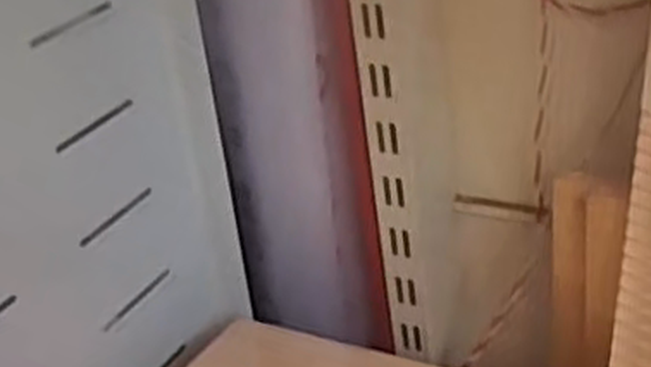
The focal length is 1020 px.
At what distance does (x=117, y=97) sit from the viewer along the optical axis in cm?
79.1

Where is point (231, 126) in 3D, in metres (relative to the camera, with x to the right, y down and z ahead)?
(-0.081, -0.050, 0.898)

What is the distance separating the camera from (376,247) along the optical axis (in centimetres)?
88.6

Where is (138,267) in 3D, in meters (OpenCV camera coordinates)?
(-0.150, 0.068, 0.840)

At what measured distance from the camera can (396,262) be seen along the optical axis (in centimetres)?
88.1

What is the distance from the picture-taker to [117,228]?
81.3cm

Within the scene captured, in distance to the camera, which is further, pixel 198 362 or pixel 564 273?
pixel 198 362

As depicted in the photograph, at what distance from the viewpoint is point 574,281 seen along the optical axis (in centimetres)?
77.9

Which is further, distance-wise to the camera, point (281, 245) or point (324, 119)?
point (281, 245)

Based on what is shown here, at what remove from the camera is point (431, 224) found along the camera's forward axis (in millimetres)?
885

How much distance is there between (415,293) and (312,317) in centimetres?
12.2

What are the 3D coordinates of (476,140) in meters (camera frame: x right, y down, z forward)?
(0.134, -0.038, 0.898)

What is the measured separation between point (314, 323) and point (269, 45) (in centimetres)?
27.2

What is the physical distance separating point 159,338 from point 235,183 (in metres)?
0.153

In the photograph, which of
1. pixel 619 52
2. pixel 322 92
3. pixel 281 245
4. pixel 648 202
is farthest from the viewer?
pixel 281 245

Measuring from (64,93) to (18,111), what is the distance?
4.4cm

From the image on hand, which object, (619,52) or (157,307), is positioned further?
(157,307)

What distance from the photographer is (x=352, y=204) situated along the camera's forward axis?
888mm

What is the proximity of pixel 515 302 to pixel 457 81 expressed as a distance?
19.4 cm

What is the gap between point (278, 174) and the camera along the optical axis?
91.8 cm

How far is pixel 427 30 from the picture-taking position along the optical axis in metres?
0.832

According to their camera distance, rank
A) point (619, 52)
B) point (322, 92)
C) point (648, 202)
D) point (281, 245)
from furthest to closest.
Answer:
point (281, 245)
point (322, 92)
point (619, 52)
point (648, 202)

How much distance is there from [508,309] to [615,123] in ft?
0.640
